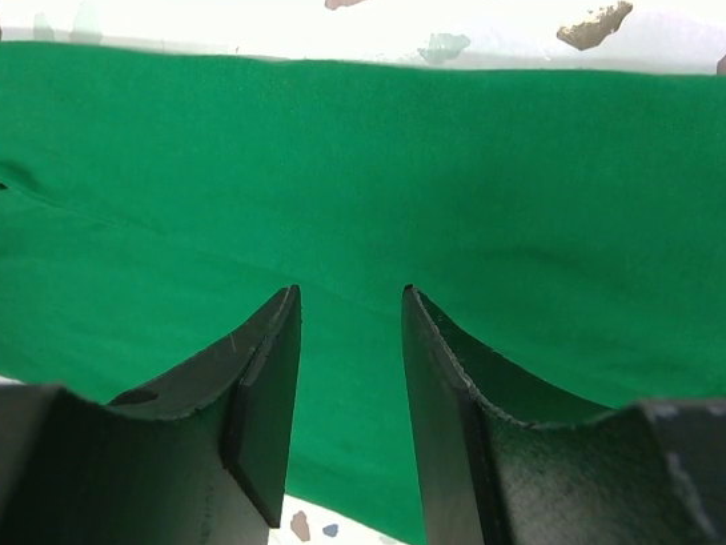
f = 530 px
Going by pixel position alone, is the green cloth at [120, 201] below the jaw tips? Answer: no
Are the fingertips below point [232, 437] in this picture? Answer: no
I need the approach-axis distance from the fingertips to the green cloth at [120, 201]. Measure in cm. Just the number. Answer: 9.1
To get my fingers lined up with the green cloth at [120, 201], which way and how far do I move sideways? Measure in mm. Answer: left 111
